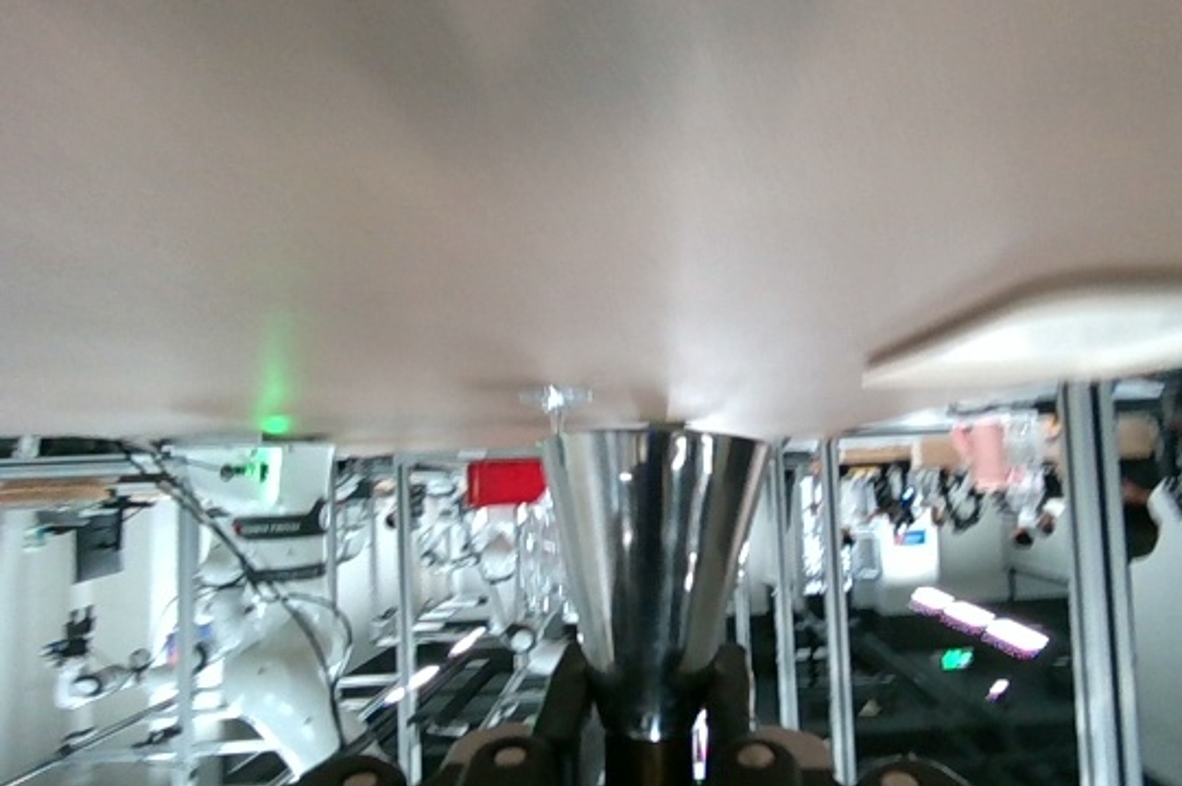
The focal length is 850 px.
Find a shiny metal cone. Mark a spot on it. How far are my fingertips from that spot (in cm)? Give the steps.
Where the fingertips would meet: at (652, 724), depth ~ 16.4 cm
Shiny metal cone: at (652, 503), depth ~ 13.6 cm
Ahead = object depth - fingertip depth = 13.6 - 16.4 = -2.8 cm
Right of the fingertips ~ 0.2 cm
Down from the fingertips ~ -4.6 cm
Distance = sqrt(ahead**2 + right**2 + down**2) = sqrt((-2.8)**2 + 0.2**2 + (-4.6)**2) = 5.4 cm
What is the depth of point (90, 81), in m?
0.164
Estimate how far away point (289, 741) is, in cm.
117.6
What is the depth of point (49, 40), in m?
0.149
